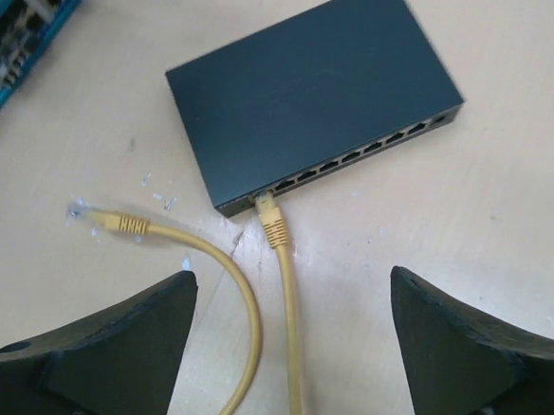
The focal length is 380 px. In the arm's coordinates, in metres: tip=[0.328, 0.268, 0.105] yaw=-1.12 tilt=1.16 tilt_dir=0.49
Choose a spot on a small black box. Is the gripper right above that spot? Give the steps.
Small black box: at (342, 81)
Going straight down, the gripper lands at: (311, 298)
Error right in the image ~ 0.024 m
Error up in the image ~ 0.125 m
Image right, in the arm's axes = (cos(yaw), sin(yaw)) = (cos(-1.12), sin(-1.12)) = (0.436, -0.900)
Image up, in the arm's axes = (-sin(yaw), cos(yaw)) = (0.900, 0.436)
Move = error right * image right + error up * image up = 0.024 * (0.436, -0.900) + 0.125 * (0.900, 0.436) = (0.123, 0.033) m
New position = tip + move = (0.328, 0.268) + (0.123, 0.033) = (0.451, 0.301) m
Distance to move = sqrt(0.123**2 + 0.033**2) = 0.127 m
Lined up (within 0.02 m)? 0.127 >= 0.02, so no
